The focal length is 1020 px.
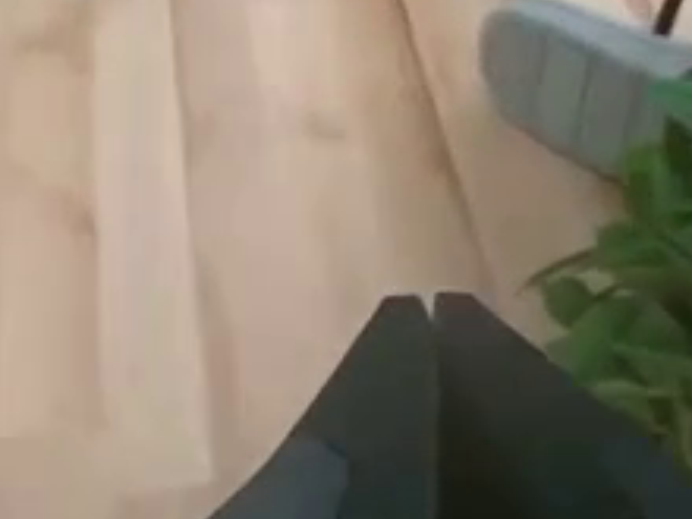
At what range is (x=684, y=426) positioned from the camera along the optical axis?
356 millimetres

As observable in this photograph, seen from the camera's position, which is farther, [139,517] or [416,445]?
[139,517]

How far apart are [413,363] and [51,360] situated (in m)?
0.40

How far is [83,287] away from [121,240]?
0.03m

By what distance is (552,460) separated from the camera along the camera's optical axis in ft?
0.23

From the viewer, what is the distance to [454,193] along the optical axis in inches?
20.55

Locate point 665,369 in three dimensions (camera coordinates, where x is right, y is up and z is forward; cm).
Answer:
(10.4, -3.5, 33.9)

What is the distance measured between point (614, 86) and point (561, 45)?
0.03 m

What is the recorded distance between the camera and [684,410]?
352 mm

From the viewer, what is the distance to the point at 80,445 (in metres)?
0.44

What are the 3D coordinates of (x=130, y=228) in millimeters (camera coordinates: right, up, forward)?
(-107, 16, 506)

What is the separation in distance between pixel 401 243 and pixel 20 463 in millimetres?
200

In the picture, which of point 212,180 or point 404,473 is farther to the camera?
point 212,180

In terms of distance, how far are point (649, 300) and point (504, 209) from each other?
17.6 cm

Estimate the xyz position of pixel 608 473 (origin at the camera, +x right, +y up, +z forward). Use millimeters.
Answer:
(17, -14, 69)

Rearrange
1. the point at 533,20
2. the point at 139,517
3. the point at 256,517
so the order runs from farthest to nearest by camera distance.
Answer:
the point at 533,20
the point at 139,517
the point at 256,517

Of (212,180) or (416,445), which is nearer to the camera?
(416,445)

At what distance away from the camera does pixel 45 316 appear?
475 mm

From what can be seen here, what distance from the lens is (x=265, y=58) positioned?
0.57 m

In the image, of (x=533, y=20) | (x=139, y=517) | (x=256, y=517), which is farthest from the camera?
(x=533, y=20)

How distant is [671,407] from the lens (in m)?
0.36

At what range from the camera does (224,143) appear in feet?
1.76

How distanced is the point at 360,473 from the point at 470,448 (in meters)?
0.02
